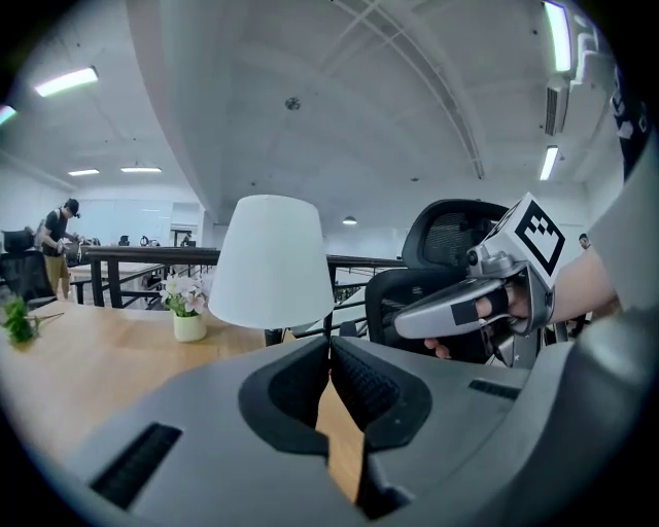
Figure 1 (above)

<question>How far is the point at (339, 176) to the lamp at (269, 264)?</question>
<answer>Around 16.5 ft</answer>
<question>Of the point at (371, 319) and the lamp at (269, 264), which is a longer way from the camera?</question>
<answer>The point at (371, 319)</answer>
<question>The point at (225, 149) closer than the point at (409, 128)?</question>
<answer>No</answer>
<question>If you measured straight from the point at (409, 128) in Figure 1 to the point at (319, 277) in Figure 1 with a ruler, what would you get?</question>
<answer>Around 12.6 ft</answer>
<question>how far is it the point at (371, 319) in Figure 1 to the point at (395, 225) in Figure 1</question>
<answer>Around 23.0 ft</answer>
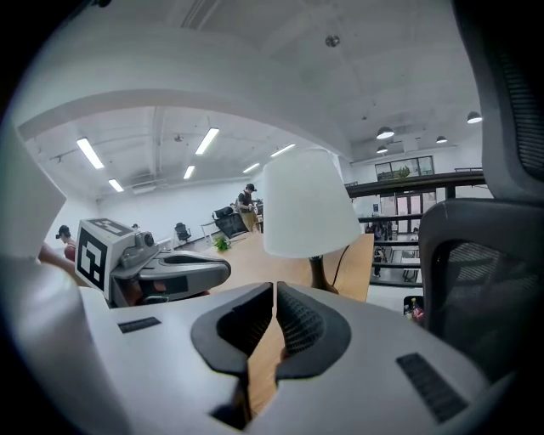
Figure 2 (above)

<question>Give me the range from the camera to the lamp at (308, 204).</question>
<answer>Around 0.7 ft</answer>
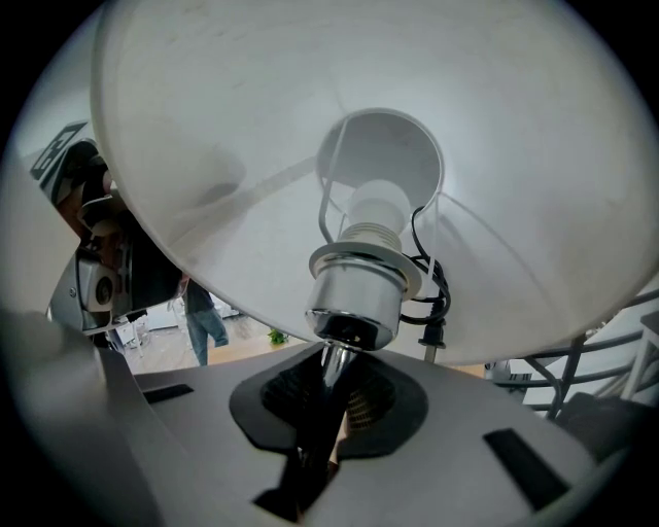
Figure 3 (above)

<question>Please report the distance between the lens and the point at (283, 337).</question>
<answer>Around 3.1 ft</answer>
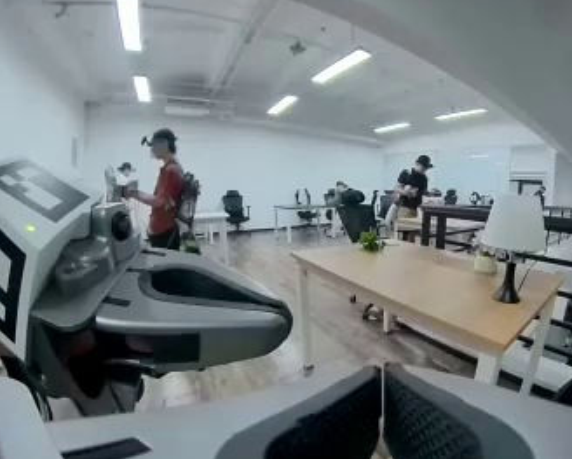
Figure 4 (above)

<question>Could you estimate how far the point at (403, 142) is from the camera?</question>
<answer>Around 19.4 ft</answer>
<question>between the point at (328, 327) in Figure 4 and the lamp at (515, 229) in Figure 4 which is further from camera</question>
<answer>The point at (328, 327) in Figure 4</answer>
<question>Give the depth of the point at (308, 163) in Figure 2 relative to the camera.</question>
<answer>Around 0.7 ft</answer>
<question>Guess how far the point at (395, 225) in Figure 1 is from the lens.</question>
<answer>Around 21.3 ft</answer>
